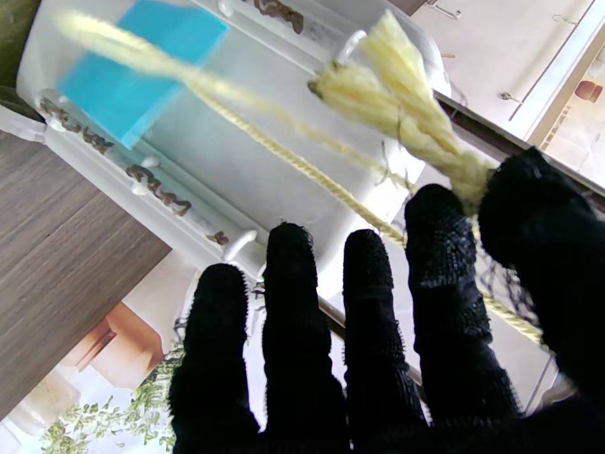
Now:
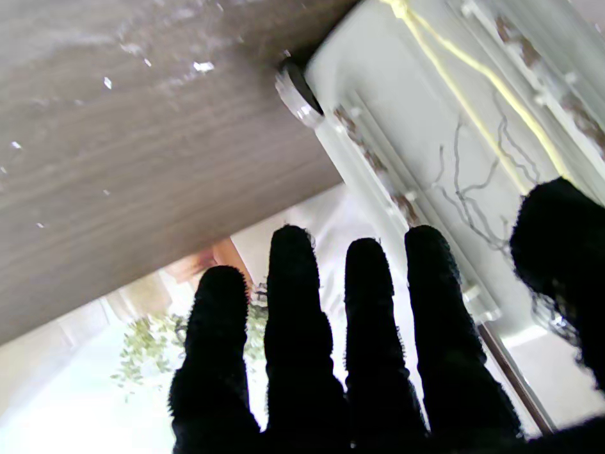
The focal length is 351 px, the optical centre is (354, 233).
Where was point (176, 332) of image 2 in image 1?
[95, 422]
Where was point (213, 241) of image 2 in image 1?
[104, 312]
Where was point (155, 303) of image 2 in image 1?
[62, 401]
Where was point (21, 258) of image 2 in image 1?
out of view
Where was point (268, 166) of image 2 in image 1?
[104, 209]
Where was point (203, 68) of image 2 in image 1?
out of view
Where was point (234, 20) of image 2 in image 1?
out of view
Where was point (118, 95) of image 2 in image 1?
out of view
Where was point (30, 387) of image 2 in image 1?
out of view
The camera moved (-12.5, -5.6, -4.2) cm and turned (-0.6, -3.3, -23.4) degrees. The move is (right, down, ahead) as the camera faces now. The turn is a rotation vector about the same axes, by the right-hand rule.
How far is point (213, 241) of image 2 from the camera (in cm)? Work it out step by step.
Same point in image 1: (104, 312)
Lens distortion: small
Corrected for the turn = (104, 312) rotated by (0.6, 3.3, 23.4) degrees = (124, 208)
Shift in x = 124 - 213 = -89 px
Pixels from centre = 124 - 354 = -230 px
Depth = (focal length · move right - pixels from centre · move ahead) / shift = (351 · (-12.5) - (-230) · (-4.2)) / (-89) = (-4387.5 - 966) / (-89) = -5353.5 / (-89) = 60.2 cm
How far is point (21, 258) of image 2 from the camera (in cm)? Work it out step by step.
Same point in image 1: out of view, so can't triangulate
Depth by eye ≈ 36.1 cm
